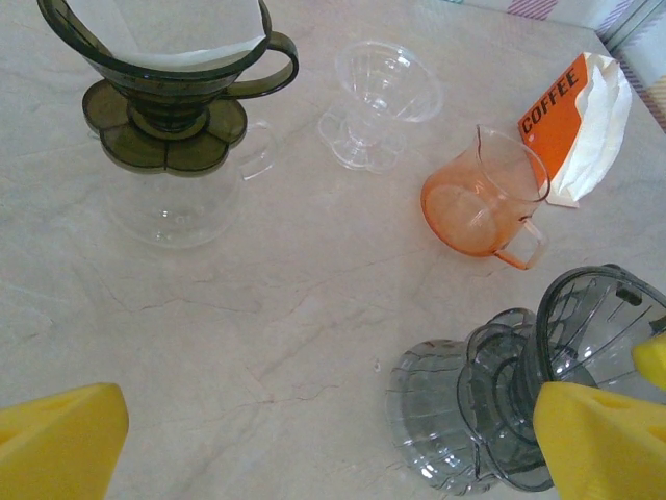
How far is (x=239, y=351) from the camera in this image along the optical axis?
30.1 centimetres

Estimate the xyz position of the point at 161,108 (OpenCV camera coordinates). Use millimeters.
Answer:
(-88, -76, 217)

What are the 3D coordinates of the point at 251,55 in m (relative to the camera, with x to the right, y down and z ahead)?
(-0.037, -0.095, 0.198)

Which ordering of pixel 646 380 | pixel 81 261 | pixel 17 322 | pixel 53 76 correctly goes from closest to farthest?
1. pixel 646 380
2. pixel 17 322
3. pixel 81 261
4. pixel 53 76

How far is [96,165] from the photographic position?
33.8 centimetres

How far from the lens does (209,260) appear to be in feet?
1.074

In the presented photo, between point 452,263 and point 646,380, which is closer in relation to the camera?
point 646,380

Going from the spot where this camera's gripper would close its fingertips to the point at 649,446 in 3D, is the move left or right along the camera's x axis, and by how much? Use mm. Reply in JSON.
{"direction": "right", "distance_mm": 49}

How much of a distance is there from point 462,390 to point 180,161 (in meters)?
0.212

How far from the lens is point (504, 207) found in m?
0.349

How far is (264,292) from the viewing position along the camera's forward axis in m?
0.328

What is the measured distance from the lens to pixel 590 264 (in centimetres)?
45.4

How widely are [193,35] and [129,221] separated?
179mm

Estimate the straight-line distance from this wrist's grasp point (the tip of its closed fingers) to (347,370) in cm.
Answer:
23.2

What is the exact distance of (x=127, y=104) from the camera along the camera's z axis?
251mm

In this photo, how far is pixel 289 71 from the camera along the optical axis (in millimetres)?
238

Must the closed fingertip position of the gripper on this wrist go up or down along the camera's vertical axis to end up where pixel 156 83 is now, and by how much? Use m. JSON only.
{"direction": "up", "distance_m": 0.111}

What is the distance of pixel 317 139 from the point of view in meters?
0.422

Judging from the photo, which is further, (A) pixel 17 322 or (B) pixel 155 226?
(B) pixel 155 226

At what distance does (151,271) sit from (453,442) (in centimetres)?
24.2

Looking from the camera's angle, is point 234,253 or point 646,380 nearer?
point 646,380

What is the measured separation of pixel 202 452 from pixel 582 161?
0.474m

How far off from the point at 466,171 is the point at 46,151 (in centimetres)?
35.6

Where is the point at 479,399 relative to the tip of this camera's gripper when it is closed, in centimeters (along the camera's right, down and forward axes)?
(8.5, 4.8, 13.6)

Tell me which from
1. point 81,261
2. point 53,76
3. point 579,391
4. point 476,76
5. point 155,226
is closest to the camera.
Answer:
point 579,391

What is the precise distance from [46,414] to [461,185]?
37.0 centimetres

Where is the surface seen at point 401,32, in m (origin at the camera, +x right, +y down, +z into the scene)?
(0.103, -0.302, 0.561)
